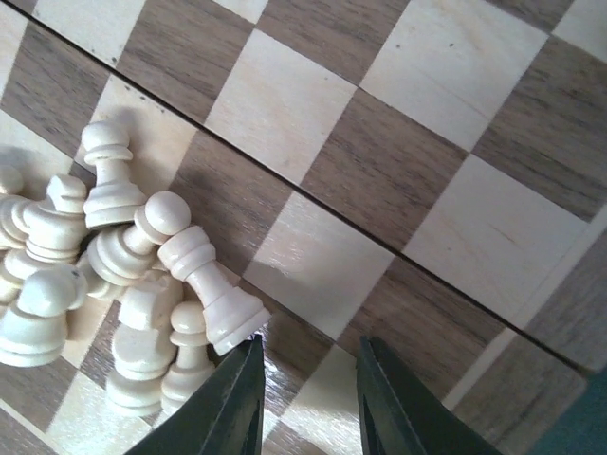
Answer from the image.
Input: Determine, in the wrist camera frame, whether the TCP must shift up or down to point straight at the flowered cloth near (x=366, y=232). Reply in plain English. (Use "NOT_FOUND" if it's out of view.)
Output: NOT_FOUND
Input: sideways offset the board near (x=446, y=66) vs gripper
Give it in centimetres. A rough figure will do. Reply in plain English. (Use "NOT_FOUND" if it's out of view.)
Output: Taken left-right from the claw, the board near (x=446, y=66) is located 3 cm right.
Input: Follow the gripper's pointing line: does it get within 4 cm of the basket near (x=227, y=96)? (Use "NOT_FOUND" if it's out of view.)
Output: NOT_FOUND
